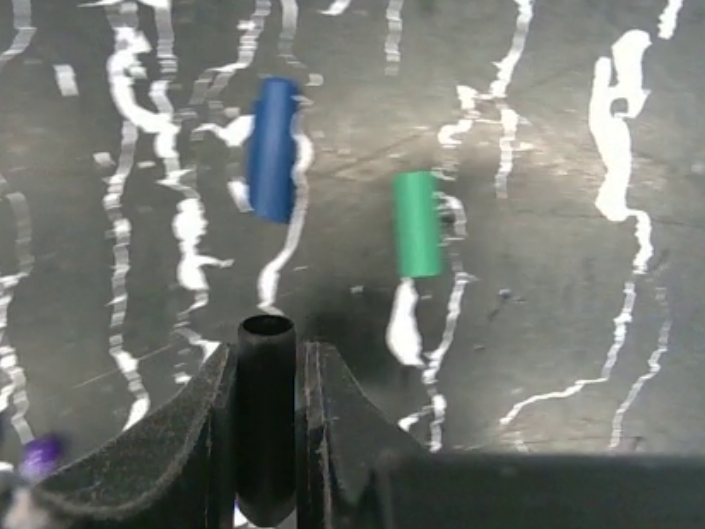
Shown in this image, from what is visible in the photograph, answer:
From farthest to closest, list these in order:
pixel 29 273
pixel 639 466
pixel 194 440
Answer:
pixel 29 273 > pixel 194 440 > pixel 639 466

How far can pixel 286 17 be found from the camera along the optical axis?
0.20 meters

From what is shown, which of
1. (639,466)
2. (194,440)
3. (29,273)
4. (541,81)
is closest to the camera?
(639,466)

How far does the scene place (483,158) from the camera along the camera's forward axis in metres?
0.20

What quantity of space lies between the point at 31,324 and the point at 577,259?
176 millimetres

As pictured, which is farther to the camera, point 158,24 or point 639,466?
point 158,24

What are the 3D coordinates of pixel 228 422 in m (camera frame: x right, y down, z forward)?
(-0.018, 0.023, 0.095)

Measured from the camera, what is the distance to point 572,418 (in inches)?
8.06

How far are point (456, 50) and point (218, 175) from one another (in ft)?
0.26

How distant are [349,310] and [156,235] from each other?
0.218ft

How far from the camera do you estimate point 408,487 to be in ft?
0.11

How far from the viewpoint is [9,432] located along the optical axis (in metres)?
0.23

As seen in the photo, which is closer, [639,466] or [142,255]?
[639,466]

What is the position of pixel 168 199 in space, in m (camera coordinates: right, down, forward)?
(-0.058, -0.021, 0.211)

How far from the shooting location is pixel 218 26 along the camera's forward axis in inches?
8.03

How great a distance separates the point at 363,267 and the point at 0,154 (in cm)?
12.5

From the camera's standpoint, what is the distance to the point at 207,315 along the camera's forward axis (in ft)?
0.70

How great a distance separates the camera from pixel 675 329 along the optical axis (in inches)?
7.84

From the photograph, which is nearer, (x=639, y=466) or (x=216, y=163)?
(x=639, y=466)

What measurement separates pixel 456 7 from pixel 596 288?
0.297 ft

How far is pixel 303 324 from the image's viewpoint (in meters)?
0.21

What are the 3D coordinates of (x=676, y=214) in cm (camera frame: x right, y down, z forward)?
(9.2, -1.4, 19.6)

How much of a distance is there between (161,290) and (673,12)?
0.558 ft
